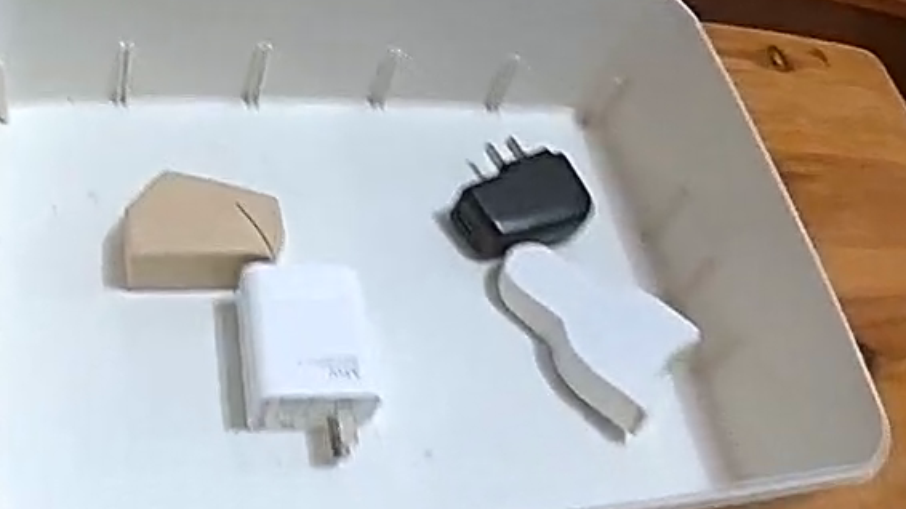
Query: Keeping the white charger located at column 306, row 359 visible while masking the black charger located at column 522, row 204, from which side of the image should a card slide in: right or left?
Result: right
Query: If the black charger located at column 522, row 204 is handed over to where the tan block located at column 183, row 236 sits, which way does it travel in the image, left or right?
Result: left
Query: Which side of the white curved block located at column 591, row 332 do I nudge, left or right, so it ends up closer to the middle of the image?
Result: right
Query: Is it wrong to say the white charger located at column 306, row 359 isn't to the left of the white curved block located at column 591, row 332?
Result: yes
